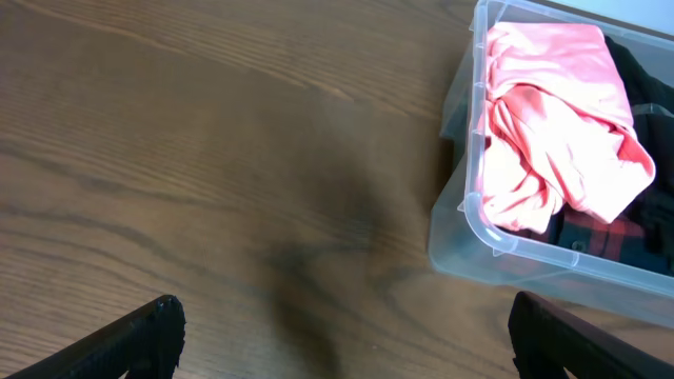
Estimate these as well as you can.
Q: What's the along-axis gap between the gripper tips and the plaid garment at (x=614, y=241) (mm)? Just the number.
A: 140
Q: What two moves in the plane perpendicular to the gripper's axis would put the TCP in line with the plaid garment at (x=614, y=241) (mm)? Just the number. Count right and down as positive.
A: [206, 73]
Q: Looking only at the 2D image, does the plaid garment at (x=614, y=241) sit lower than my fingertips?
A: no
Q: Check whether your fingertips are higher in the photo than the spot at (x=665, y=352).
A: yes
